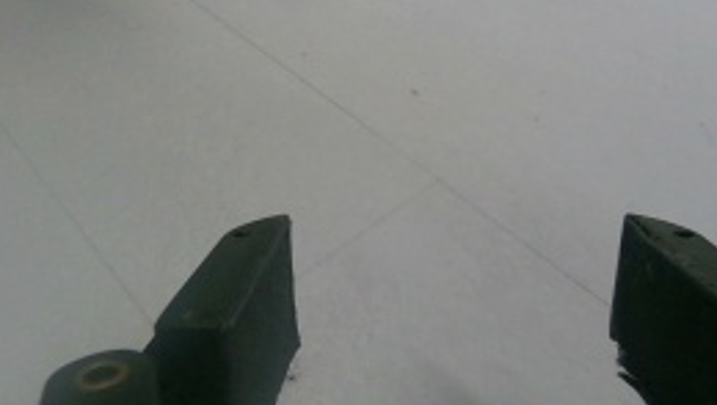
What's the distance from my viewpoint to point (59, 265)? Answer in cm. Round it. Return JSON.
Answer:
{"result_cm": 17}
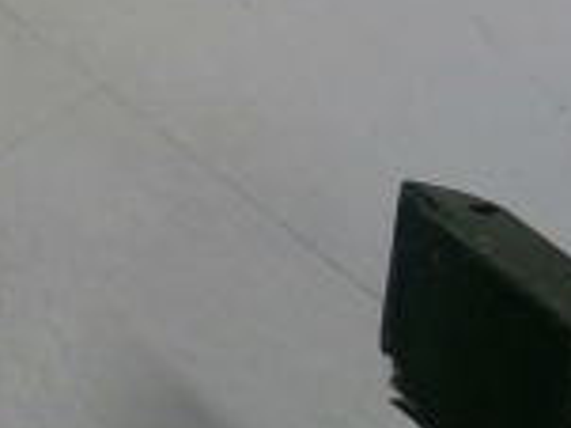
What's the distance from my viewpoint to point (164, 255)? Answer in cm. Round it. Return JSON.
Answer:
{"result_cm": 16}
